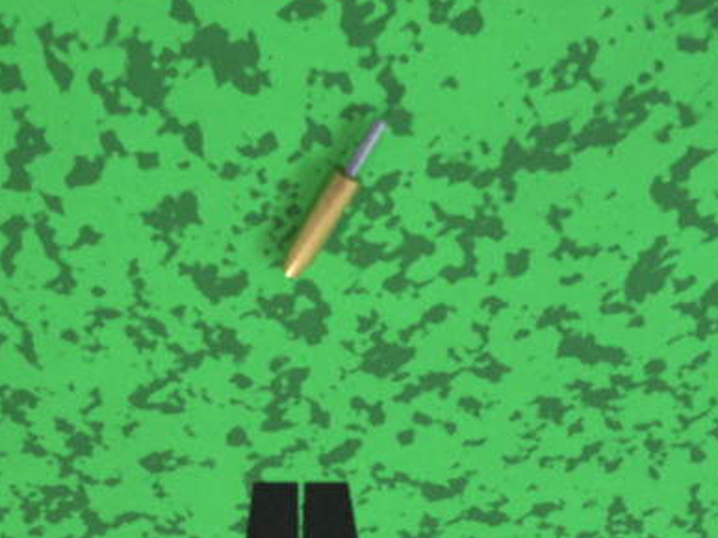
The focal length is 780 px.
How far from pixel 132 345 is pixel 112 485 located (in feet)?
0.212

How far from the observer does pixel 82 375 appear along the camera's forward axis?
0.838 ft

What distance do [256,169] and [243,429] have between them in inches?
3.90

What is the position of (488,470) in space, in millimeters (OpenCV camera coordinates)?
(47, 74, 293)

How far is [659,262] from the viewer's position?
9.96 inches

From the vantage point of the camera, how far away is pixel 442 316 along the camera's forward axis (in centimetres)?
25.6

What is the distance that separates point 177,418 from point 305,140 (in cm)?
11.1

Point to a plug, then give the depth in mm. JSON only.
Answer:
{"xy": [329, 206], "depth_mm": 222}

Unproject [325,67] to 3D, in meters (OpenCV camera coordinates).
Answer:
(-0.009, -0.054, 0.211)

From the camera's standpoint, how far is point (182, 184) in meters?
0.224

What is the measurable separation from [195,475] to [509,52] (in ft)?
0.591

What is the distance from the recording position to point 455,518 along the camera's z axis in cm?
30.5

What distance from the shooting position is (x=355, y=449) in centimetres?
28.3

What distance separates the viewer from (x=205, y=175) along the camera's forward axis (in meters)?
0.223

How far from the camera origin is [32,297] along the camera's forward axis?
23.9cm
